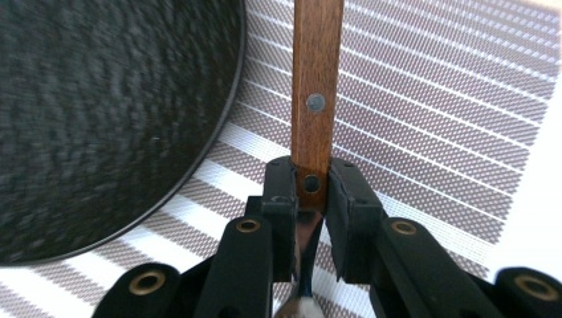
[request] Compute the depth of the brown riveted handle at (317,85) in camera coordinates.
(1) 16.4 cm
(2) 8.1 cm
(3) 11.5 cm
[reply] 2
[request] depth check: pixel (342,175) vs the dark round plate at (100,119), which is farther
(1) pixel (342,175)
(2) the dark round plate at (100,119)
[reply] 2
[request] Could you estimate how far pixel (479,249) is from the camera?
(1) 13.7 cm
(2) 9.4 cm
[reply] 1
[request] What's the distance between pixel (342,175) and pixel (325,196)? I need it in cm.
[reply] 1.0 cm
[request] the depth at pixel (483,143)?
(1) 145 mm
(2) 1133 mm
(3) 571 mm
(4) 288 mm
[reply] 1
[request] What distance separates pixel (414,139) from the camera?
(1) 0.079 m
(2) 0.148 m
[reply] 2
